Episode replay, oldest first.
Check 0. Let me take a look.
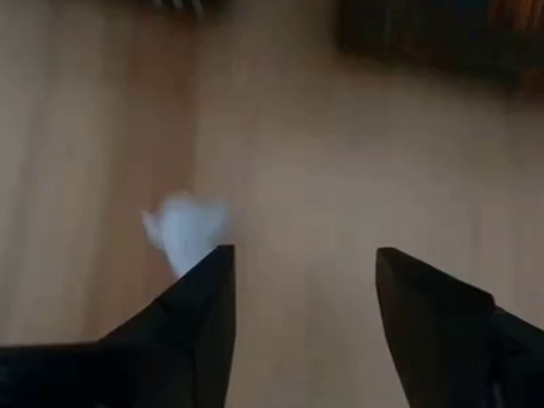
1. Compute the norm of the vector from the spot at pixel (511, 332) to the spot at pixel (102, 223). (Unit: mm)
About 112 millimetres.
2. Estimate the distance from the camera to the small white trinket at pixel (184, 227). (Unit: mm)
About 138 millimetres.
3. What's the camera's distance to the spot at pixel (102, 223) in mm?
About 135 millimetres.
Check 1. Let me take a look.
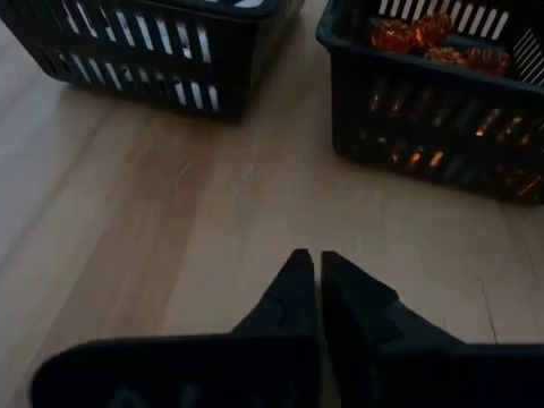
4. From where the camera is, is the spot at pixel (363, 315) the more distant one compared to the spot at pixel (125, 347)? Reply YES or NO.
YES.
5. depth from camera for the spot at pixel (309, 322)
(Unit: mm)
About 65 millimetres.
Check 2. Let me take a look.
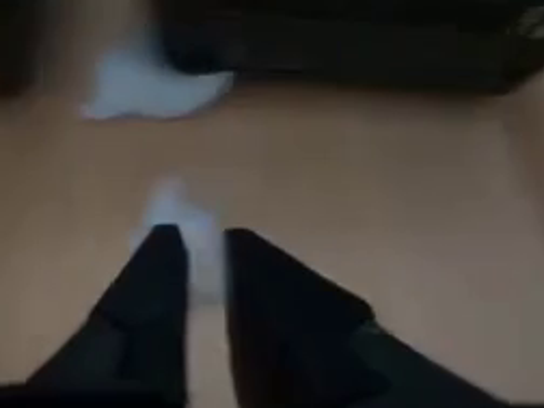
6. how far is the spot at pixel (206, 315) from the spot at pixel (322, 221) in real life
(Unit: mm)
About 34 millimetres.
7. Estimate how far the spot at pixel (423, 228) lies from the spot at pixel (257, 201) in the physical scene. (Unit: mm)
About 38 millimetres.
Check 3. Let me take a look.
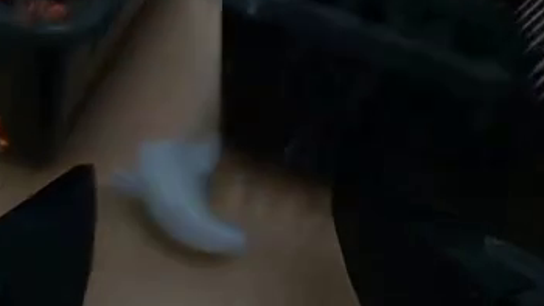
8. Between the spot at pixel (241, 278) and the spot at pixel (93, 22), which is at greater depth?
The spot at pixel (241, 278).
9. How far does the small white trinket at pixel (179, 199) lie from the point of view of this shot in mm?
About 107 millimetres.
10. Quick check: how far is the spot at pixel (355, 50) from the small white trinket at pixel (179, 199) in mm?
About 47 millimetres.
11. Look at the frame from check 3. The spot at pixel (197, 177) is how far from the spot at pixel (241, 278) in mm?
About 24 millimetres.
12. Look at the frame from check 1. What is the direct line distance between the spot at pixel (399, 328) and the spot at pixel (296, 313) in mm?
About 19 millimetres.
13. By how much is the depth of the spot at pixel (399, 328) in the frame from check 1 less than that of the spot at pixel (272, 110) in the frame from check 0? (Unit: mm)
86 millimetres.
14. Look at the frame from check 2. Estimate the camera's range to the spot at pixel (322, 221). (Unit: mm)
About 160 millimetres.
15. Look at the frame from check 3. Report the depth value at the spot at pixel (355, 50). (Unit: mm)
About 94 millimetres.
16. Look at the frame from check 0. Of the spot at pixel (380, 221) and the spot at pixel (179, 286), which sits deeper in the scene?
The spot at pixel (380, 221).
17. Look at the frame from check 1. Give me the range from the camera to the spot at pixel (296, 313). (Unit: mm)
About 68 millimetres.
